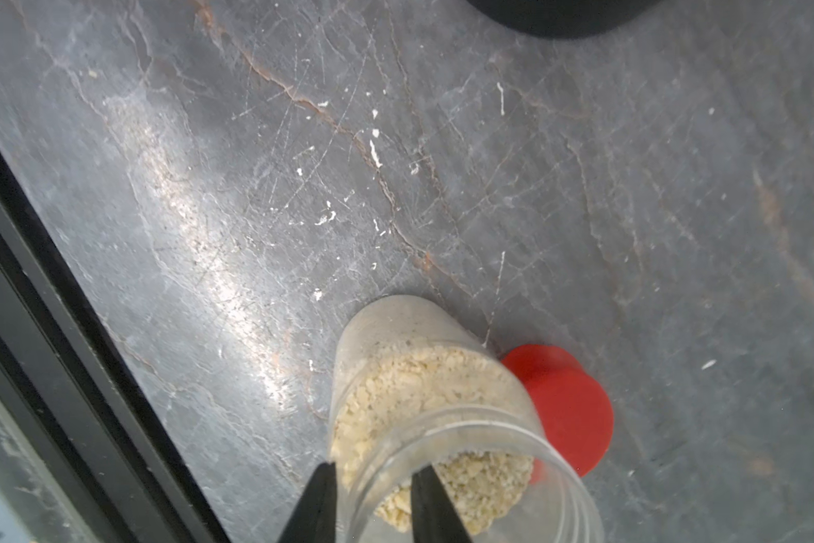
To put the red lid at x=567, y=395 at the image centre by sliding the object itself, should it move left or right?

left

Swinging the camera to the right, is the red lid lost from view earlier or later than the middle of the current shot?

later

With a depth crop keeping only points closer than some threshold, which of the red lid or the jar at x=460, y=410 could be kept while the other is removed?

the jar

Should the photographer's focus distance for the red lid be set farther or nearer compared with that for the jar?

farther

